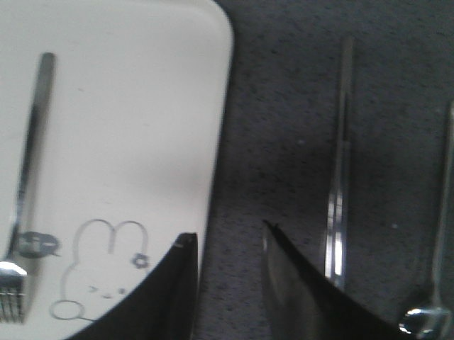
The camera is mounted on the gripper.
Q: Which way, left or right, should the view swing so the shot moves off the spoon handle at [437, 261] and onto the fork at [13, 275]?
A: left
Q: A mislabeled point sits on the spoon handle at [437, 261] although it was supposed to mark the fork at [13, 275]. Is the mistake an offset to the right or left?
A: right
